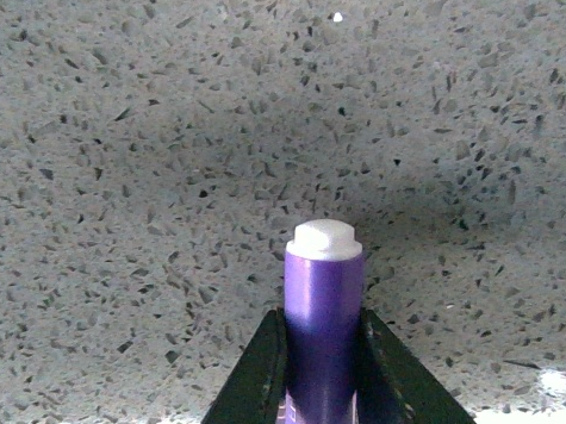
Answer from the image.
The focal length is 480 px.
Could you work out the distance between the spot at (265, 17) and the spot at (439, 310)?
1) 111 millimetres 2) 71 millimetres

2) 71 millimetres

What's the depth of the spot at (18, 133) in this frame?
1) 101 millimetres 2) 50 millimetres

1) 101 millimetres

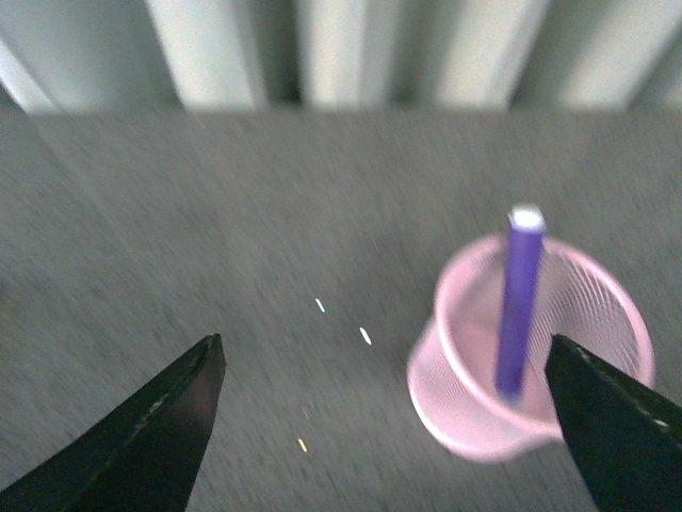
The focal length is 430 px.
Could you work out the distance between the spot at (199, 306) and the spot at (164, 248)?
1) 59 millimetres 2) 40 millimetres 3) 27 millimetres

1) 59 millimetres

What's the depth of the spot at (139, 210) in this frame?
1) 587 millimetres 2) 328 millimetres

2) 328 millimetres

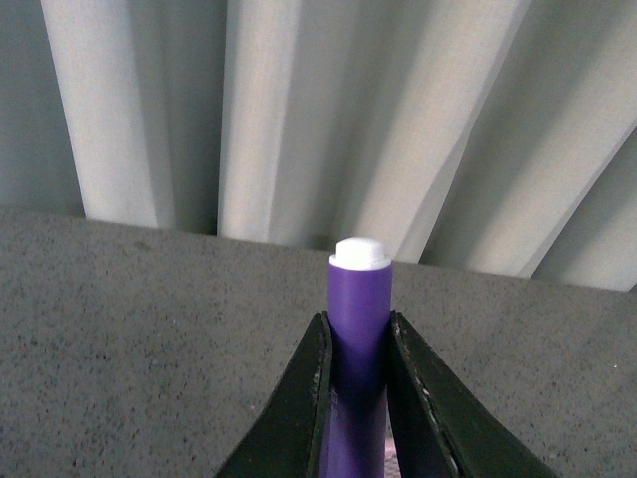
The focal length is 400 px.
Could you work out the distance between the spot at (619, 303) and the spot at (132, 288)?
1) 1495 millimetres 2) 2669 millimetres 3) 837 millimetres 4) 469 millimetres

4) 469 millimetres

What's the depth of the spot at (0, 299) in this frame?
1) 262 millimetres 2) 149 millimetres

1) 262 millimetres

